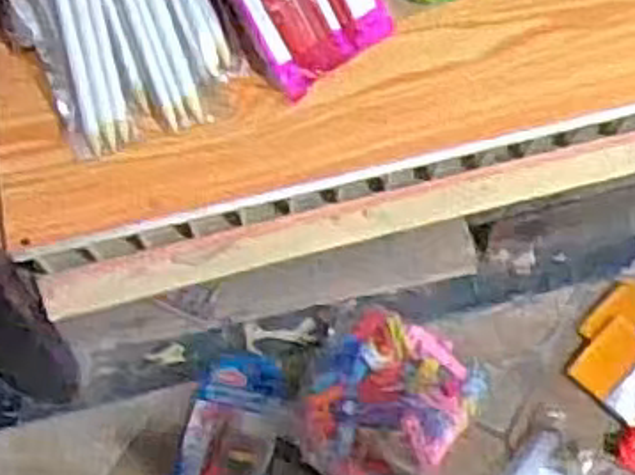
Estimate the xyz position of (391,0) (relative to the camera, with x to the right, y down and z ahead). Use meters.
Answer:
(0.048, -0.153, 0.667)

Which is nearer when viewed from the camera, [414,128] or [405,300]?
[414,128]

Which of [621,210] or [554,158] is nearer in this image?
[554,158]

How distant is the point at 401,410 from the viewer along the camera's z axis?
2.085 feet

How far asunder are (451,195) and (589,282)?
0.479 ft

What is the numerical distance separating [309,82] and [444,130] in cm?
9.1

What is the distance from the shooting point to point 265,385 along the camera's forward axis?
69.2 cm

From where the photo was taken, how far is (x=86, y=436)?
0.69 meters

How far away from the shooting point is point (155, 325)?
0.71 metres

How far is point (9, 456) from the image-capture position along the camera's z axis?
2.237 ft

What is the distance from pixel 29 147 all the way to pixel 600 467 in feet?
1.39

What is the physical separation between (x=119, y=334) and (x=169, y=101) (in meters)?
0.17

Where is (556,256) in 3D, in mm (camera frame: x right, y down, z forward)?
(166, 13, 724)

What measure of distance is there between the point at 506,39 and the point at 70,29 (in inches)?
10.84

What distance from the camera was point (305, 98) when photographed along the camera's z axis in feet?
2.15

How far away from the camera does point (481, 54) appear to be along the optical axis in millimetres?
667

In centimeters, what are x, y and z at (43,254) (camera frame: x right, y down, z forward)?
(-15.7, 0.9, 59.7)

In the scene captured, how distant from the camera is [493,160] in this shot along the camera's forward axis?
645 mm

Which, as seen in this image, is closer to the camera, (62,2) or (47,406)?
(62,2)

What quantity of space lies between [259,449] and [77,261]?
0.17 m

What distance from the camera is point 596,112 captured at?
0.65m
